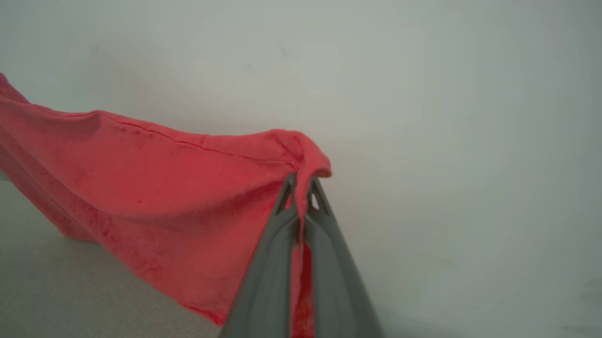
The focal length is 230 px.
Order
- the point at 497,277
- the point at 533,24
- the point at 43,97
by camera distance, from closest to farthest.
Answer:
the point at 533,24 < the point at 497,277 < the point at 43,97

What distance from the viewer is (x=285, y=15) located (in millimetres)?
214

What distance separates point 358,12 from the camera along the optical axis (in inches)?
7.79

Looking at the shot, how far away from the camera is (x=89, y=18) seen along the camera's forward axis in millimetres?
291

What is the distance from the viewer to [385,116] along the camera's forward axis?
0.228 metres

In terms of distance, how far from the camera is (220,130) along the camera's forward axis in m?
0.305

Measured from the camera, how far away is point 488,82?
0.610ft

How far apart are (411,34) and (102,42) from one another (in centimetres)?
38.5

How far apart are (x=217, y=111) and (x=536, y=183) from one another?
35.1 cm

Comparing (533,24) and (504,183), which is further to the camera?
(504,183)

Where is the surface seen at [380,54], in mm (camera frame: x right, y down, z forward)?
(73, -101, 207)

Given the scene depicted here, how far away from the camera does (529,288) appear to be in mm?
269

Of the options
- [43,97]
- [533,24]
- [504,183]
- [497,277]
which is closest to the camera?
[533,24]

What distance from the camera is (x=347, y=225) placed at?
0.317 m

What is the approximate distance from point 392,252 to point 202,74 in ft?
1.103

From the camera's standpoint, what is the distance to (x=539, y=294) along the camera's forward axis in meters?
0.268

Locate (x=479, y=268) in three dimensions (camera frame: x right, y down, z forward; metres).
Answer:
(0.225, 0.129, 0.280)

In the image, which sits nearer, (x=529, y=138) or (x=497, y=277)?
(x=529, y=138)

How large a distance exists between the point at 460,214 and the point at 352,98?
0.177 m

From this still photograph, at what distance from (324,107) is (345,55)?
5.4 centimetres

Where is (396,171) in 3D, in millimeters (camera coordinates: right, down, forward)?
(106, 6, 253)

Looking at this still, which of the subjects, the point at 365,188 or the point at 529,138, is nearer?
the point at 529,138

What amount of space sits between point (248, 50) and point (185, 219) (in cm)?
17.9
